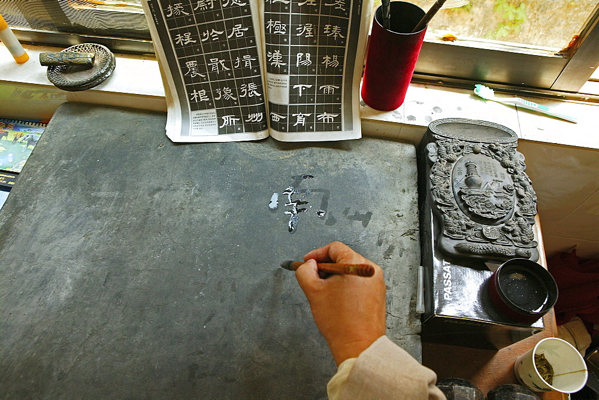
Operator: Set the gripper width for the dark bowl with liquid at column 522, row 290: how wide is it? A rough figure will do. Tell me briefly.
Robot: 74mm, roughly.
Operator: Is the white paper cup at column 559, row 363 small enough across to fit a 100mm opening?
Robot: yes
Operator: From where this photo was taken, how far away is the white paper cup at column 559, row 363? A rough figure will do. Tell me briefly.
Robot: About 503mm from the camera.
